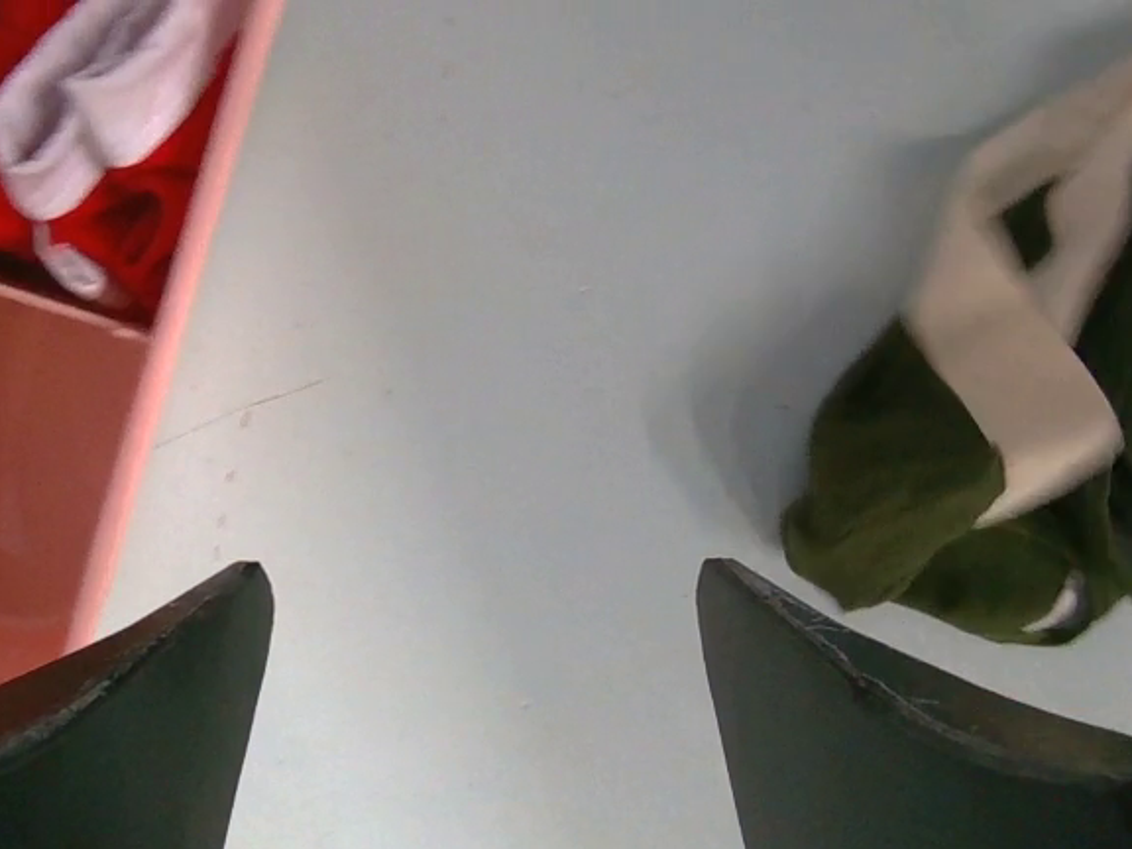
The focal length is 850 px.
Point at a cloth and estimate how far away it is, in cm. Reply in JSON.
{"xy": [1007, 506], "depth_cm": 27.9}
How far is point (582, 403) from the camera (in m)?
0.299
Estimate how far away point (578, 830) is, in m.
0.331
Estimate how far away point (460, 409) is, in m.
0.290
